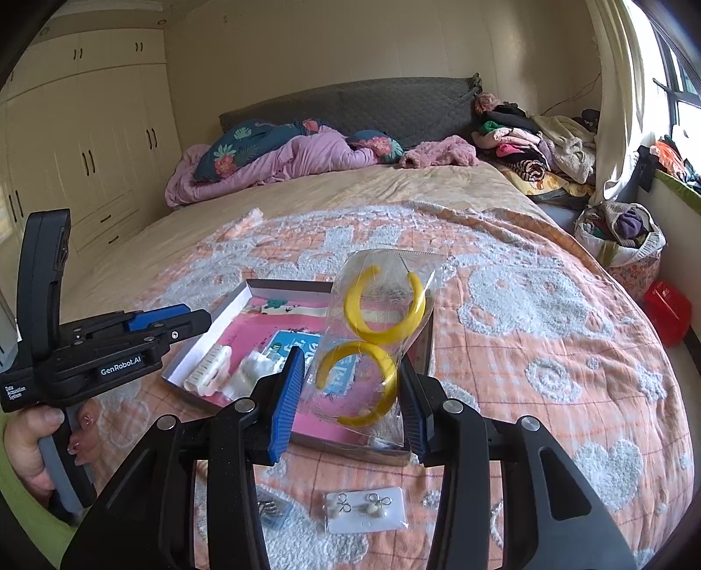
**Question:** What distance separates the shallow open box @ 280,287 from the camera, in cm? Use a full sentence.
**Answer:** From where the picture was taken, the shallow open box @ 280,287 is about 42.4 centimetres away.

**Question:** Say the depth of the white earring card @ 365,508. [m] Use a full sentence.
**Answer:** The depth of the white earring card @ 365,508 is 0.164 metres.

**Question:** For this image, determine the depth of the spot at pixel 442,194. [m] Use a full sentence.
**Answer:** In camera coordinates, the spot at pixel 442,194 has a depth of 0.837 metres.

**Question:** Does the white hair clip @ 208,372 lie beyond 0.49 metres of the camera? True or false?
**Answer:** False

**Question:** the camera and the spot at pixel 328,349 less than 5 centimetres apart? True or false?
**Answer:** False

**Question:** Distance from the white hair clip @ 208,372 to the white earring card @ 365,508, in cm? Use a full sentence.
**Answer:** As the crow flies, the white earring card @ 365,508 to the white hair clip @ 208,372 is 22.0 centimetres.

